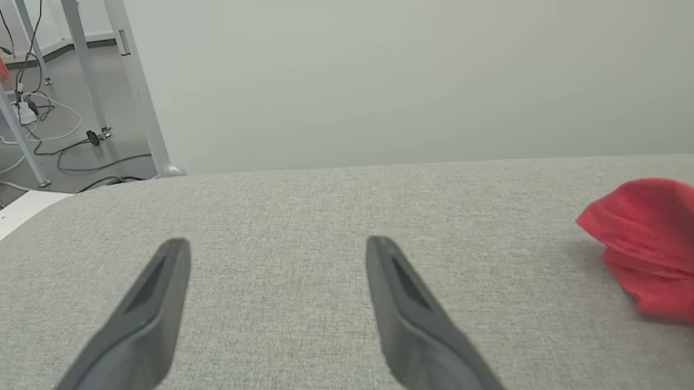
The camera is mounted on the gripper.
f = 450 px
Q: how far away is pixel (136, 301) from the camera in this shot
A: 8 cm.
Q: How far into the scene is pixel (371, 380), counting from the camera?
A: 21 cm.
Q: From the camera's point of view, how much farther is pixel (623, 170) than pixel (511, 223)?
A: 7 cm.
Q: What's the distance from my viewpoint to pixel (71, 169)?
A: 127 cm.
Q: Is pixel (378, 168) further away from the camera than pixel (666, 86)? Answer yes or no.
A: No.
